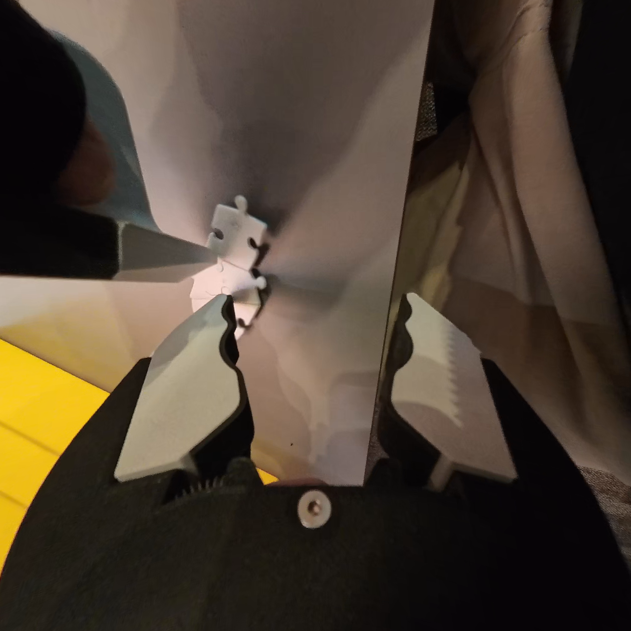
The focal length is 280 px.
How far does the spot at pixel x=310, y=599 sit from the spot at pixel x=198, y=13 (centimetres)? 16.2 centimeters
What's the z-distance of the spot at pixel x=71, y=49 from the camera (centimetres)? 6.6 centimeters
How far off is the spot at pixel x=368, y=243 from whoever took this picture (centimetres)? 11.5 centimeters
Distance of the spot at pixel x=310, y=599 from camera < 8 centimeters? Yep
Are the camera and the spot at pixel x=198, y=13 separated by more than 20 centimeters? Nope
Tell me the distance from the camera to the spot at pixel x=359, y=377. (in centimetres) 14.4 centimeters
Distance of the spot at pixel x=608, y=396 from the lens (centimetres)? 11.7 centimeters
